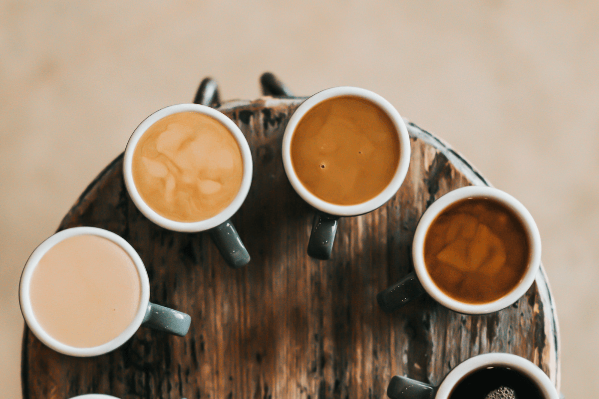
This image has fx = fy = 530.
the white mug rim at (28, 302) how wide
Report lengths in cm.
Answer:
8.2
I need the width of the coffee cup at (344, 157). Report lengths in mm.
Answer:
85
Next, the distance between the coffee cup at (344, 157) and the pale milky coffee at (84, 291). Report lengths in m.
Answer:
0.191
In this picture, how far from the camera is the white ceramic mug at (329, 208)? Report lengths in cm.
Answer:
33.3
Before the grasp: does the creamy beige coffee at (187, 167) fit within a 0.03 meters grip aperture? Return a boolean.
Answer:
false
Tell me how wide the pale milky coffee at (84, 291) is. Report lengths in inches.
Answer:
2.8
